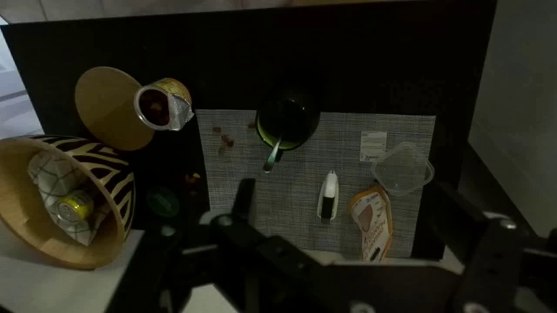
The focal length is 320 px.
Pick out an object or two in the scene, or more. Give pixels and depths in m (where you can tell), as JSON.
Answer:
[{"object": "clear bowl", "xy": [403, 169]}, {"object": "pouch", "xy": [369, 221], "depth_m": 0.561}, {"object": "white brush", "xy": [329, 197], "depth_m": 0.588}, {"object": "dark mug", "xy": [289, 117], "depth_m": 0.503}]

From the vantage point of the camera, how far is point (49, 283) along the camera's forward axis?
26.97 inches

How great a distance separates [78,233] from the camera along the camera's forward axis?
2.268 feet

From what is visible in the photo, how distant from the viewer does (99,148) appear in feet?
2.17

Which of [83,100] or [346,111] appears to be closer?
[346,111]

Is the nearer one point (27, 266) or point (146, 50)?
point (146, 50)

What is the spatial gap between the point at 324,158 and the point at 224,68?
255mm

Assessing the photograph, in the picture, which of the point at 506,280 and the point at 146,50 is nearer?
the point at 506,280

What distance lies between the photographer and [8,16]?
65.3 centimetres

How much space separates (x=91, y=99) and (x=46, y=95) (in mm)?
116

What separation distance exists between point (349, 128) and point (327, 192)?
0.12 m

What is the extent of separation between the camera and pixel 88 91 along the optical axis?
2.220 feet

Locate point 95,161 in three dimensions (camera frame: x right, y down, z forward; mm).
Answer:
(-352, 8, 609)

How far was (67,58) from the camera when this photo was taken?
2.152 ft

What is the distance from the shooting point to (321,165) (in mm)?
633

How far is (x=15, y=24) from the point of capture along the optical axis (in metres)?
0.65

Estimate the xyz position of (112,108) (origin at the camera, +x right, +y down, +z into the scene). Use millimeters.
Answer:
(-358, -106, 681)

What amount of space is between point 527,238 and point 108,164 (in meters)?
0.68
